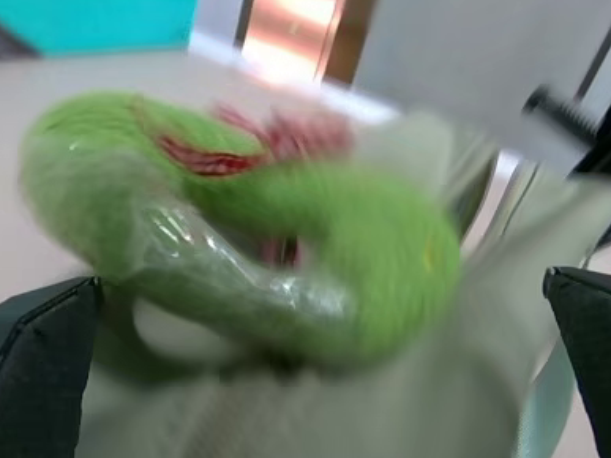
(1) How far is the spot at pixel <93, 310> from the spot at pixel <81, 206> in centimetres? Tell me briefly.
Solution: Somewhere around 1.7 cm.
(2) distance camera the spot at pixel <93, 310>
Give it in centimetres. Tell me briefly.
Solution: The camera is 9.0 cm from the spot at pixel <93, 310>.
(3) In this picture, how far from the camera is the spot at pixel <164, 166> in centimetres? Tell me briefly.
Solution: Looks like 10.1 cm.
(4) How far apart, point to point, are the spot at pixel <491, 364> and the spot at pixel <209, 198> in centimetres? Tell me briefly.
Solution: Close to 6.0 cm.
